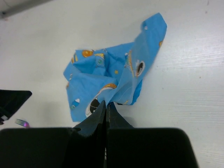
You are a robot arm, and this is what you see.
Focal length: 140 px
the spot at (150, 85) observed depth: 366 millimetres.
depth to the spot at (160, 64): 359 millimetres.
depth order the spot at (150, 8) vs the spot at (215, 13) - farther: The spot at (150, 8).
